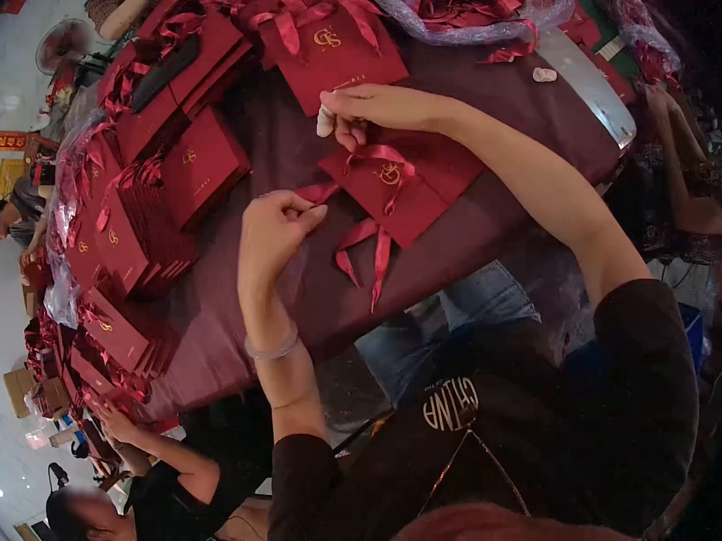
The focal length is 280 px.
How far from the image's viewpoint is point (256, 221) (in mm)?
254

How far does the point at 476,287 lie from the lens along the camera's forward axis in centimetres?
51.1

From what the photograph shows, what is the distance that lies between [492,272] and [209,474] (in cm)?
81.7

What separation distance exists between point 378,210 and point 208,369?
37.1 centimetres

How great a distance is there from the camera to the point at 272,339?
278 mm

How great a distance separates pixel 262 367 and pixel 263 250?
13.9cm

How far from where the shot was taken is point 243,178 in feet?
1.095

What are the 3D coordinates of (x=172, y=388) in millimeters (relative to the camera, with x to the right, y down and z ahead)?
(-381, 245, 432)

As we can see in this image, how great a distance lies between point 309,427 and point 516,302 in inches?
16.81

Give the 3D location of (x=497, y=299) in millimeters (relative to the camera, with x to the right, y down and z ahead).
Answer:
(266, 54, 487)

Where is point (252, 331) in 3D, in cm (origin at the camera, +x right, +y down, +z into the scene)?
(-11.3, 6.4, 27.1)

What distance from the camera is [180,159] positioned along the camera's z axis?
330mm

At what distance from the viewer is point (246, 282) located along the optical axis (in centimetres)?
25.5

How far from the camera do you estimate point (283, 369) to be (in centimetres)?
29.8

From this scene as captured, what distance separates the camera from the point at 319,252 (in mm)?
326

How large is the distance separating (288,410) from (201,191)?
0.312 meters

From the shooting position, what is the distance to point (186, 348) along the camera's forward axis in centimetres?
40.0
